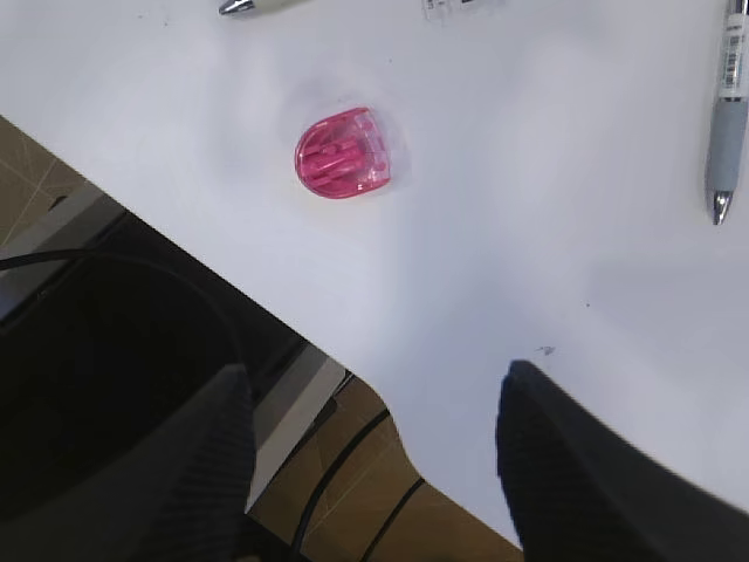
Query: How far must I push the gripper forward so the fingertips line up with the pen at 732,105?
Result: 14.4 centimeters
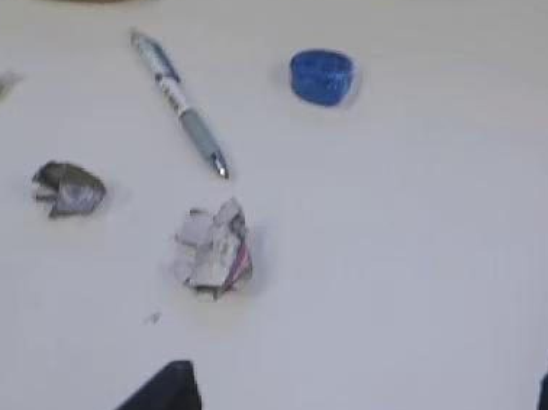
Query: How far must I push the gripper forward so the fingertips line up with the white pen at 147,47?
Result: 38.0 centimeters
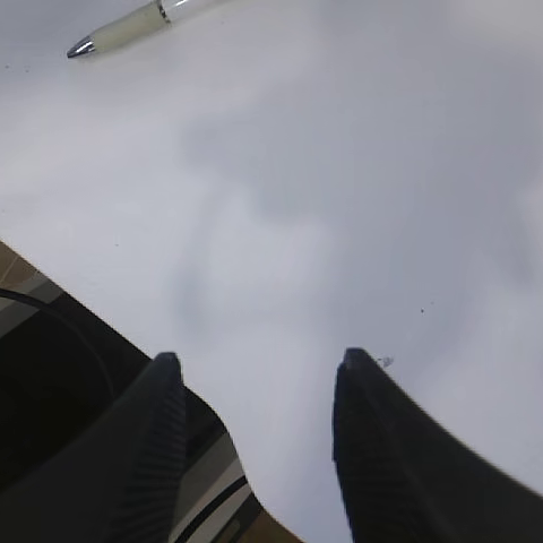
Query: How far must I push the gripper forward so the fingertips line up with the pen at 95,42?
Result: 20.3 centimeters
